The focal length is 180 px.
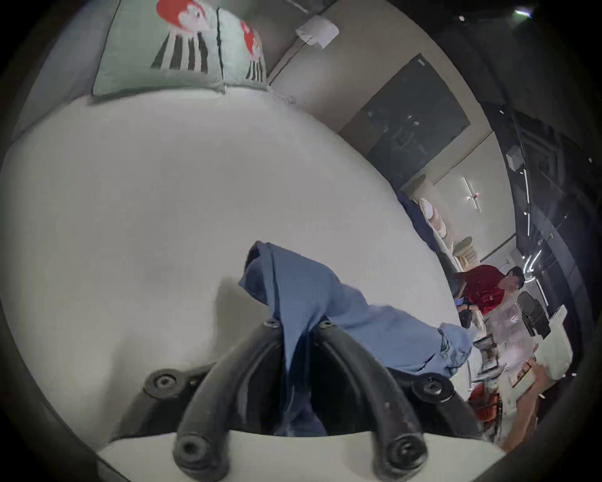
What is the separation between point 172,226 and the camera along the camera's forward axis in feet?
0.455

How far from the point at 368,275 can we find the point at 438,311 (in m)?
0.418

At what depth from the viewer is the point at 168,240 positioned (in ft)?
0.428

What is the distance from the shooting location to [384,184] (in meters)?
0.965

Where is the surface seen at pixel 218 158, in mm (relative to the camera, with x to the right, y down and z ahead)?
(-121, -121, 226)

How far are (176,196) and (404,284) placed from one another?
44.9cm

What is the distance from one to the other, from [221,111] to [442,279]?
112.7 centimetres

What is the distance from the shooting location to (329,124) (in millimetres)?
2220

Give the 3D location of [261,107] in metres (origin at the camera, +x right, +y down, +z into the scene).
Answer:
(-0.138, -0.471, 0.507)

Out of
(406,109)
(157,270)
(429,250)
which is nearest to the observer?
(157,270)

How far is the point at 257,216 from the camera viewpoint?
210mm

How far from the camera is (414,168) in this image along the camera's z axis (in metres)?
2.507

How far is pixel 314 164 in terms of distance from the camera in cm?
42.9

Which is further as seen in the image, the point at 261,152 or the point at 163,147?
the point at 261,152

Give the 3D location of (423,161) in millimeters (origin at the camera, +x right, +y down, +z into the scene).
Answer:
(2074, -1352, 2376)

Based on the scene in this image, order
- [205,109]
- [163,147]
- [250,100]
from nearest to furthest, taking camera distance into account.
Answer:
[163,147] < [205,109] < [250,100]

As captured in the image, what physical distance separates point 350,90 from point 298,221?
106.34 inches

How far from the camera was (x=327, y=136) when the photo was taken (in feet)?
2.589

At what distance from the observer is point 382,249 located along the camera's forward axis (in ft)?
1.255

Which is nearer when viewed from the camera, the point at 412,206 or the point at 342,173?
the point at 342,173

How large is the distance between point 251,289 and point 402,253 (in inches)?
18.44

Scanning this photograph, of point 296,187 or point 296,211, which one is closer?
point 296,211

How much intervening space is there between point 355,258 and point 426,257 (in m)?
0.635
